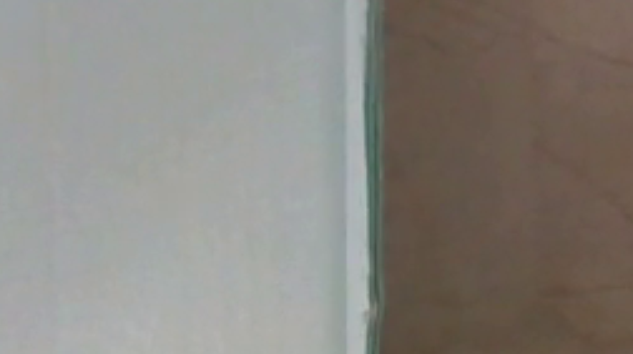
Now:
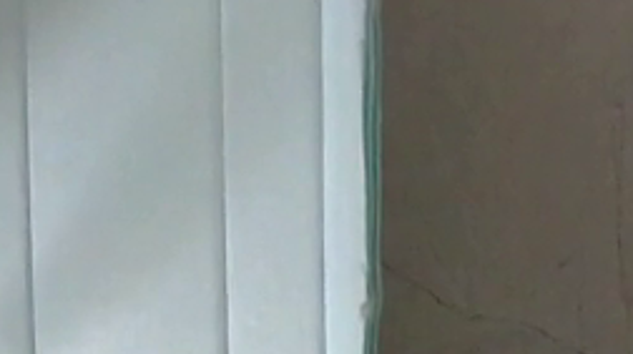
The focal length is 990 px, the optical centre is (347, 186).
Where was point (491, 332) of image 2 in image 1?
out of view
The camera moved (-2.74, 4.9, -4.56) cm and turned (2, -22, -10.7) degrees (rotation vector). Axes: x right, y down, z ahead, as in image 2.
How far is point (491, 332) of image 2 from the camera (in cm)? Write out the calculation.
In image 1: out of view, so can't triangulate
Depth ≈ 22.6 cm
